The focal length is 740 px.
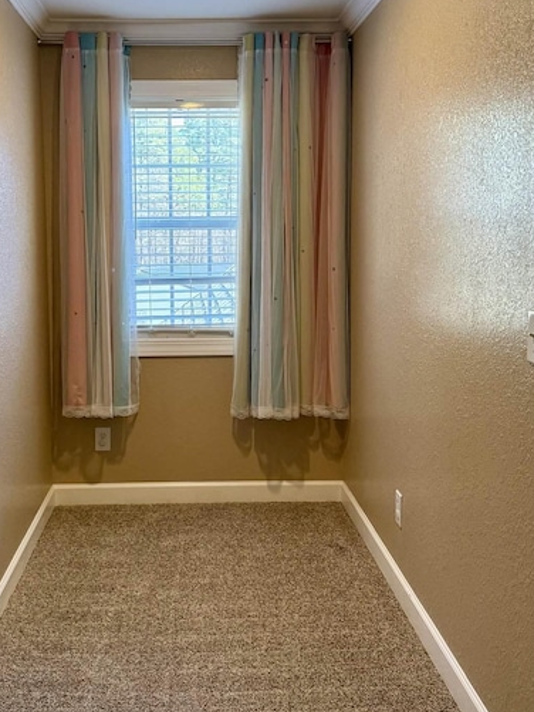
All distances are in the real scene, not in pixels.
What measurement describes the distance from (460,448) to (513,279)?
23.0 inches

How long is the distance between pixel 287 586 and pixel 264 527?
1.92 ft

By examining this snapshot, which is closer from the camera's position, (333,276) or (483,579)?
(483,579)

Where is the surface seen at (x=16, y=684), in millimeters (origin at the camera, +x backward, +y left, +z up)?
(-2256, 770, -1002)

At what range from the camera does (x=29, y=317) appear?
314 centimetres

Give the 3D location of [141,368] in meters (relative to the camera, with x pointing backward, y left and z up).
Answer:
(-3.73, 0.65, -0.06)

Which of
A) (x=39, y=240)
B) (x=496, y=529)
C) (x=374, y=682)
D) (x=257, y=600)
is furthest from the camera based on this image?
(x=39, y=240)

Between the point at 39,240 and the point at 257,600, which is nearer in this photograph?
the point at 257,600

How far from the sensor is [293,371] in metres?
3.64

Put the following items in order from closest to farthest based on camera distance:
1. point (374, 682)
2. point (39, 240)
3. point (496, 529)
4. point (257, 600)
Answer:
point (496, 529)
point (374, 682)
point (257, 600)
point (39, 240)

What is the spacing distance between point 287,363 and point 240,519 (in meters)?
0.79

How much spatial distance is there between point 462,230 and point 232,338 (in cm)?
182

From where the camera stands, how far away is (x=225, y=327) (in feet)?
12.4

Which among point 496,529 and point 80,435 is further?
point 80,435

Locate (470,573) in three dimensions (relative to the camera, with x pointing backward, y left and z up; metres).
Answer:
(-2.13, -0.56, -0.60)

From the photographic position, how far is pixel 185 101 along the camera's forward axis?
355 cm

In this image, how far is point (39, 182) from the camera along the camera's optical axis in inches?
133

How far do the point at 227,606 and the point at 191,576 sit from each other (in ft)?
0.92

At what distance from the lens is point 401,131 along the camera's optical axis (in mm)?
2708

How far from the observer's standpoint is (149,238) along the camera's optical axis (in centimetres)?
367

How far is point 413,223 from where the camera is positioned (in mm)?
2581

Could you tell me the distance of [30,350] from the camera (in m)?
3.16

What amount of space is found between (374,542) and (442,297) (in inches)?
52.2
